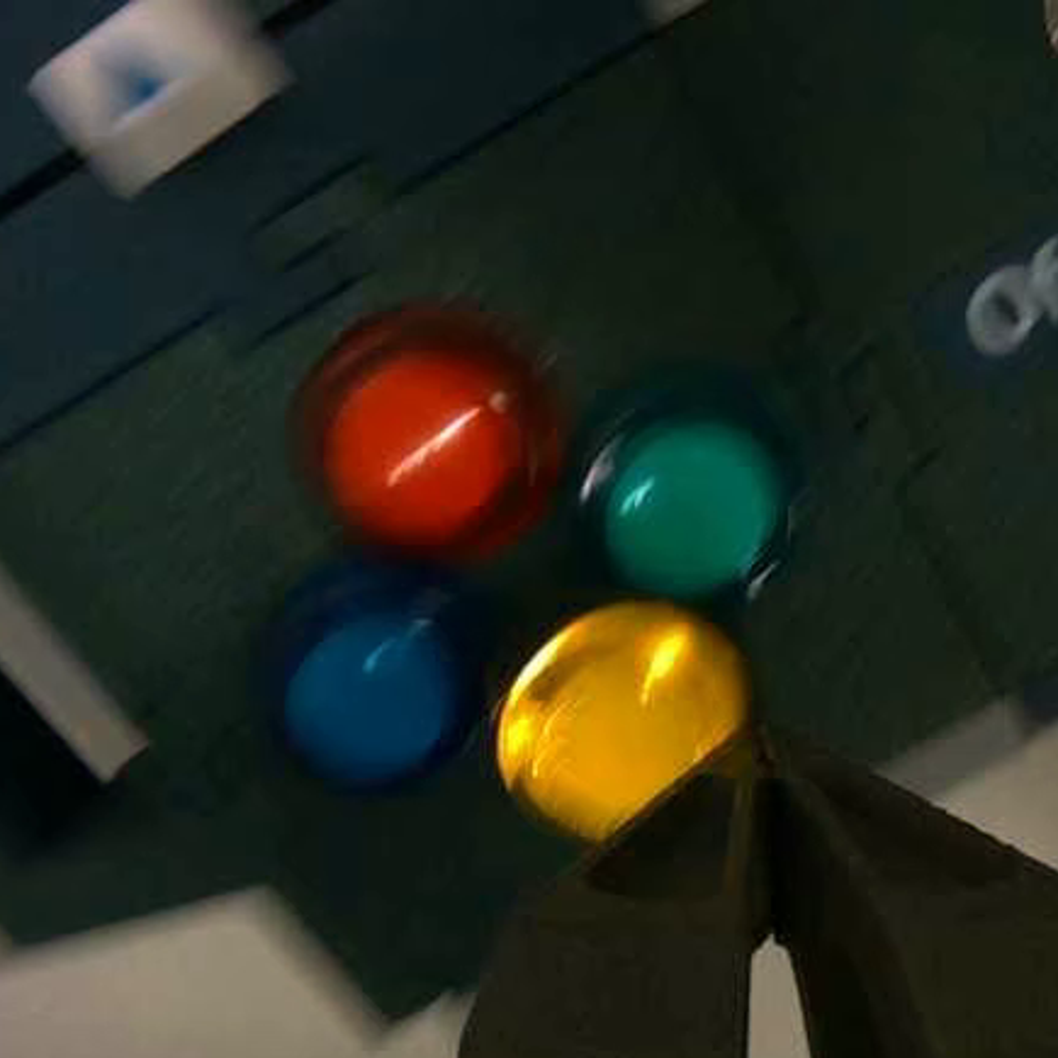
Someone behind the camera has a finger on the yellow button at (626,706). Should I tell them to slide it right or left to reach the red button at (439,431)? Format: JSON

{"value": "left"}

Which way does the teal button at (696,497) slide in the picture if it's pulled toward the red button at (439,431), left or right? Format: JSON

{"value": "left"}

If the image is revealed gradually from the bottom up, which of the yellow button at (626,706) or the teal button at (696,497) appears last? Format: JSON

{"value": "the teal button"}

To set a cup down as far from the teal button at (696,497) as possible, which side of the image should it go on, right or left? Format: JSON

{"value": "left"}

